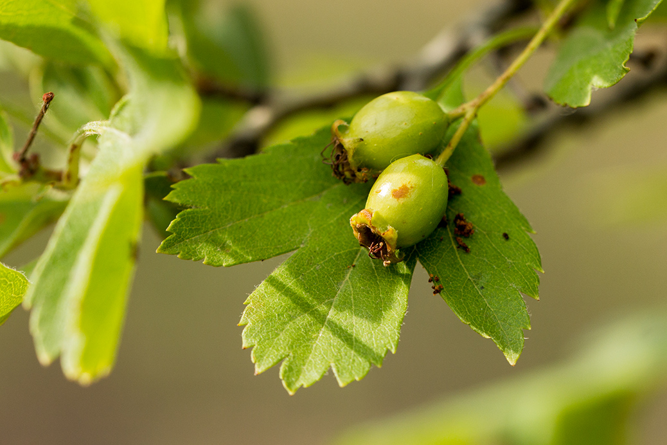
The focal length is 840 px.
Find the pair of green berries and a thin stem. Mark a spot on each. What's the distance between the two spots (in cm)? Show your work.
Pair of green berries: at (398, 170), depth ~ 7.6 cm
Thin stem: at (509, 70), depth ~ 8.3 cm
Offset across the image ~ 1.5 cm
Depth offset = 8.3 - 7.6 = 0.7 cm
Distance = sqrt(offset across the image**2 + depth offset**2) = sqrt(1.5**2 + 0.7**2) = 1.7 cm
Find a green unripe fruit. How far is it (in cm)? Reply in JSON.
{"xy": [386, 134], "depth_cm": 7.9}
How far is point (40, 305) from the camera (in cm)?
6.4
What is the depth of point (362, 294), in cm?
7.7
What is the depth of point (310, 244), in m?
0.079
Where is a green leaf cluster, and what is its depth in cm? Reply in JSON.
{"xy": [334, 262], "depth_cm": 7.8}
